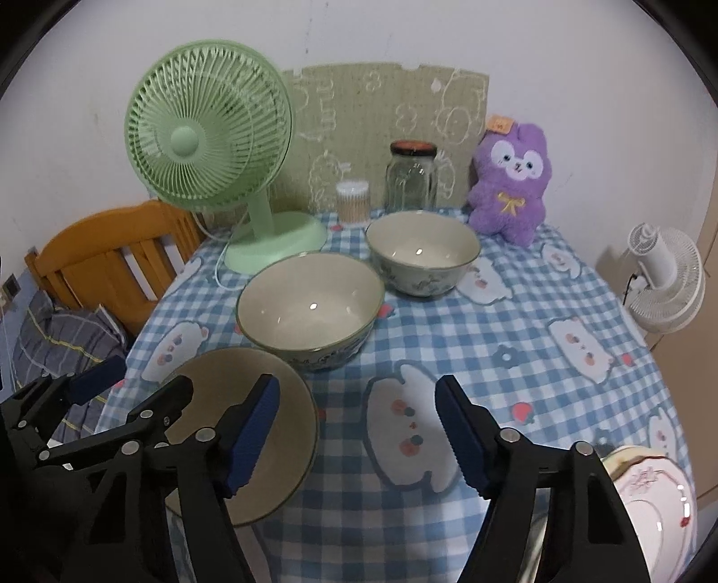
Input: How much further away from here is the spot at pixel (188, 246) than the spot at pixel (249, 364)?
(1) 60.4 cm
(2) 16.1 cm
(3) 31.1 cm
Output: (3) 31.1 cm
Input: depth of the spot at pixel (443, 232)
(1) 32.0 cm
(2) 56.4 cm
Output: (1) 32.0 cm
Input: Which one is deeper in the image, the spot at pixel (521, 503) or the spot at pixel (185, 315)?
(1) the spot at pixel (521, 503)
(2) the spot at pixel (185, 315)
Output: (2) the spot at pixel (185, 315)
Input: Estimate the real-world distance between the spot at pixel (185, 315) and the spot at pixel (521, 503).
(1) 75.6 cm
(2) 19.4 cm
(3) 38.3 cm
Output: (3) 38.3 cm
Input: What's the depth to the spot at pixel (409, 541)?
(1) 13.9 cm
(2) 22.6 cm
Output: (1) 13.9 cm
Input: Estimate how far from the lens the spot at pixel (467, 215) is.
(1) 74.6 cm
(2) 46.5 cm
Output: (2) 46.5 cm
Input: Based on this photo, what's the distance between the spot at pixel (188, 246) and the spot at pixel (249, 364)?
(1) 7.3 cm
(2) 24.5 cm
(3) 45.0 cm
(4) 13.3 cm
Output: (3) 45.0 cm
